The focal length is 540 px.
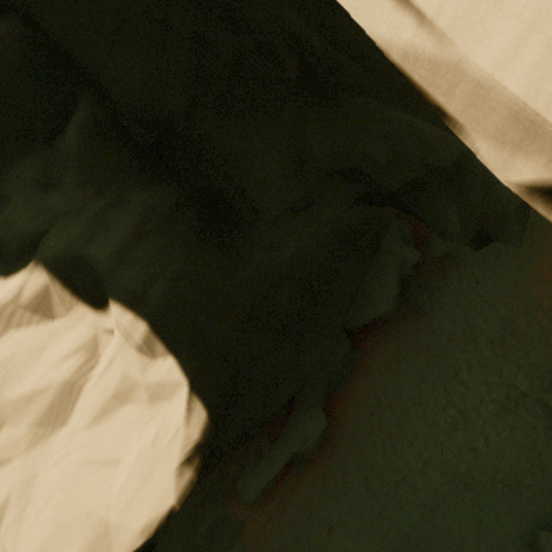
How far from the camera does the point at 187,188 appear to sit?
12466 millimetres

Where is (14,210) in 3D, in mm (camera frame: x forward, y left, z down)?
(11367, 5471, -1422)

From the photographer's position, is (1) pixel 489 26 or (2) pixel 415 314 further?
(2) pixel 415 314

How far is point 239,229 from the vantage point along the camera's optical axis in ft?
43.5

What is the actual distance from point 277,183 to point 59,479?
7.29m

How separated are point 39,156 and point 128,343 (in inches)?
178

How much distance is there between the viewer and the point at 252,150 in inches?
420

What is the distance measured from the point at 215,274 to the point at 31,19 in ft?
22.7

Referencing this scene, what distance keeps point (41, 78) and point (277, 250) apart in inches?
264

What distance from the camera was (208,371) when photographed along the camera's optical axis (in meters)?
12.7

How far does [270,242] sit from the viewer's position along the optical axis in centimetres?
1354

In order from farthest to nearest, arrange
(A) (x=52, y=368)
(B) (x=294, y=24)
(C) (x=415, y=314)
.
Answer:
(C) (x=415, y=314) > (A) (x=52, y=368) > (B) (x=294, y=24)

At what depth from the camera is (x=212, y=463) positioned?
44.2ft

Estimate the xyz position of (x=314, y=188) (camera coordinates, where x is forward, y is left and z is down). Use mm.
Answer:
(10677, -790, -1795)

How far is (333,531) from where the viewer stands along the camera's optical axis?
16.2m

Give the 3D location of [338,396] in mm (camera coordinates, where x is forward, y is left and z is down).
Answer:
(17605, -2021, 3787)

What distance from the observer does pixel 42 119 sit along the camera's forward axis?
11.9 m

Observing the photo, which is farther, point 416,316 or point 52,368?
point 416,316

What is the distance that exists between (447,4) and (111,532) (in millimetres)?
11284

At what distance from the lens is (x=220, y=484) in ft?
51.4

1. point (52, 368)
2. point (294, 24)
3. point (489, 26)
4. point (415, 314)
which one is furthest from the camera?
point (415, 314)

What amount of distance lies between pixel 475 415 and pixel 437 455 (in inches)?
80.2

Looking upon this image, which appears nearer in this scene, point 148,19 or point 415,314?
point 148,19
